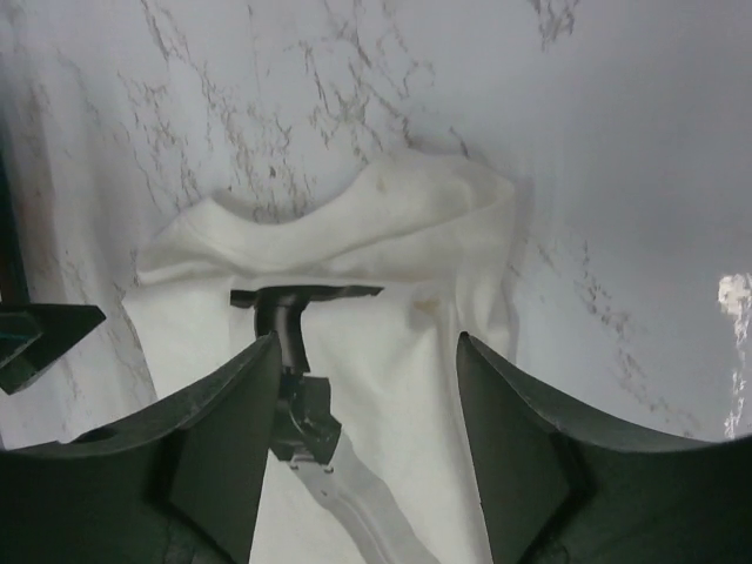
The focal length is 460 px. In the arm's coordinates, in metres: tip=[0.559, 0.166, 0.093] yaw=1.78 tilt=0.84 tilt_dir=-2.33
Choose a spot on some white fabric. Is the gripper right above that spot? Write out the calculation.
White fabric: at (418, 228)
Where the gripper would land: (432, 312)
Error right in the image: about -0.014 m
Error up in the image: about 0.034 m
Image right, in the arm's axes = (cos(yaw), sin(yaw)) = (cos(1.78), sin(1.78)) = (-0.208, 0.978)
Image up, in the arm's axes = (-sin(yaw), cos(yaw)) = (-0.978, -0.208)
Move = error right * image right + error up * image up = -0.014 * (-0.208, 0.978) + 0.034 * (-0.978, -0.208) = (-0.030, -0.021) m
New position = tip + move = (0.559, 0.166) + (-0.030, -0.021) = (0.529, 0.145) m
Length of the move = sqrt((-0.030)^2 + (-0.021)^2) = 0.037 m
Lined up (within 0.02 m)? 0.037 >= 0.02, so no
